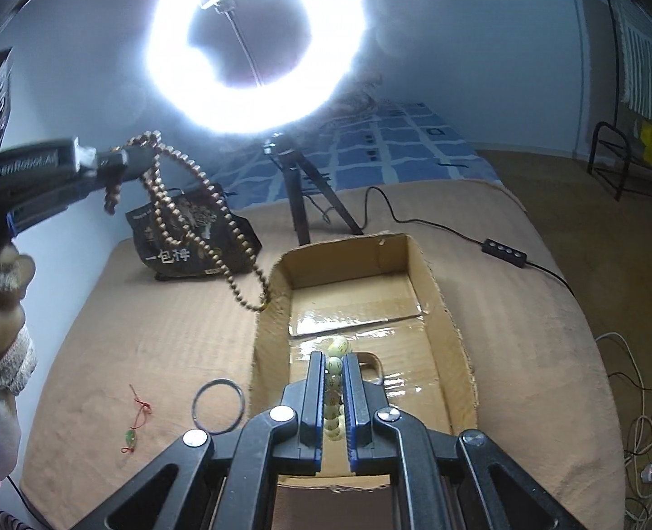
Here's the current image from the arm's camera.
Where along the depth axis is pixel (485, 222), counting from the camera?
16.2 inches
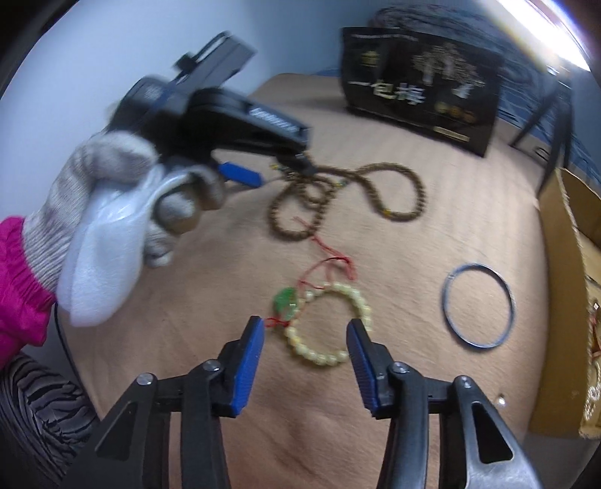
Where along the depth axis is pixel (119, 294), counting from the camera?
4.0 inches
